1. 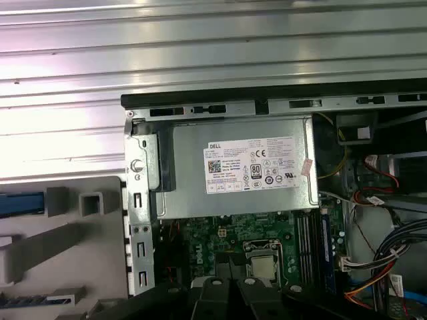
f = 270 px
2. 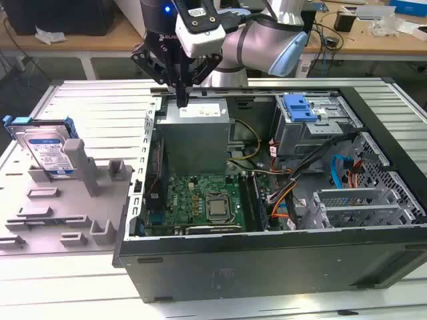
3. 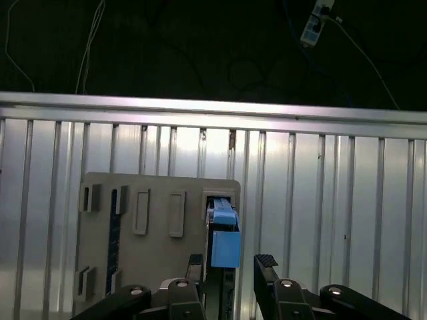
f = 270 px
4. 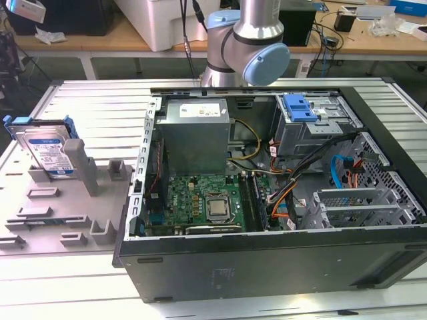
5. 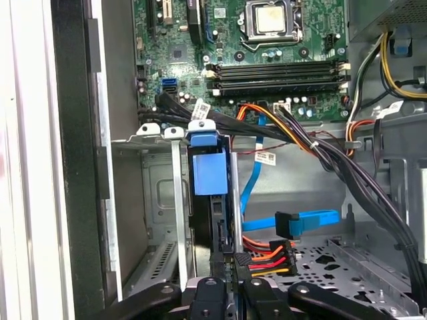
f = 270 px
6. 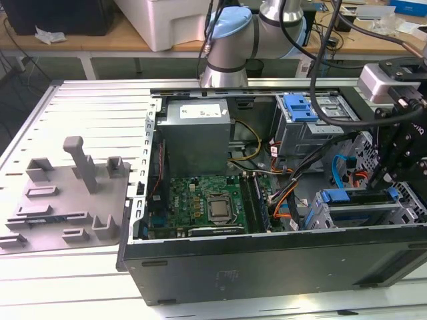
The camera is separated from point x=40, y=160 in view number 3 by 360 millimetres.
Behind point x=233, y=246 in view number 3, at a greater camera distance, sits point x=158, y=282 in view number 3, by 149 millimetres.
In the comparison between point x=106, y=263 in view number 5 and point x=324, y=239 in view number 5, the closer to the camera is point x=106, y=263 in view number 5.
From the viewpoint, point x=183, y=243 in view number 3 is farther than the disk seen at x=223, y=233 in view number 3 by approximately 148 millimetres.
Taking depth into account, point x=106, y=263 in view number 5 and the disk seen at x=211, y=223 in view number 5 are 70 millimetres apart.
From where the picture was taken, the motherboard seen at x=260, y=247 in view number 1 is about 358 millimetres away.
